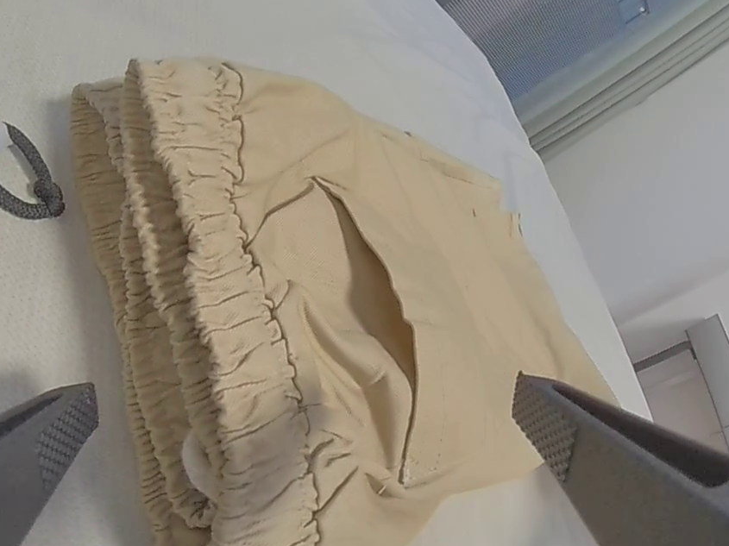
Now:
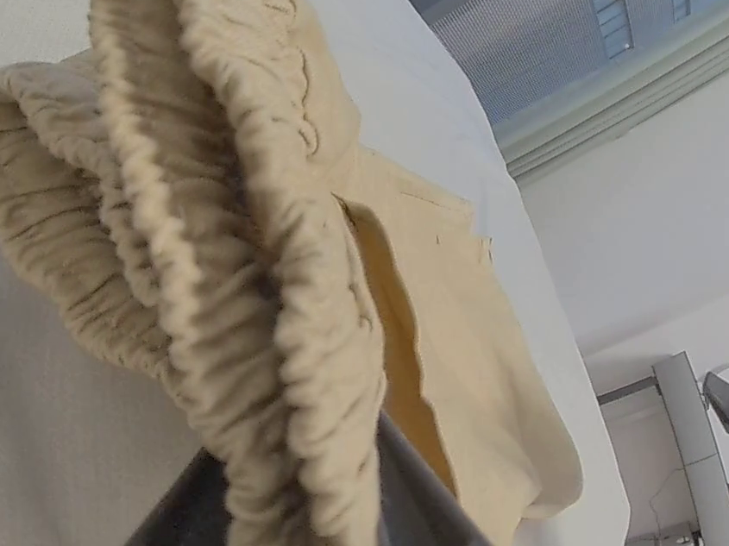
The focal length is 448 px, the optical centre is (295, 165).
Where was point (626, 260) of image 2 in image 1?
[655, 225]
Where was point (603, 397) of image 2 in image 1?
[639, 363]
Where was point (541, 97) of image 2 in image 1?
[559, 67]
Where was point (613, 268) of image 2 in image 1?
[642, 233]
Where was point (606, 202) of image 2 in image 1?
[631, 167]
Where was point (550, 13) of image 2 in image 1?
out of view
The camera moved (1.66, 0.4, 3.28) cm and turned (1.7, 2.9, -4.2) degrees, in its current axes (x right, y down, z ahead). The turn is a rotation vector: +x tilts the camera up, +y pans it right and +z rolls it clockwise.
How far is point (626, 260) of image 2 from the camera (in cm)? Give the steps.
Match in image 1: (655, 225)
Lens distortion: too large to triangulate
Depth: about 178.6 cm
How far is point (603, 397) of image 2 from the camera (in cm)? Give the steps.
Match in image 1: (639, 363)
Lens distortion: too large to triangulate
Depth: about 184.1 cm
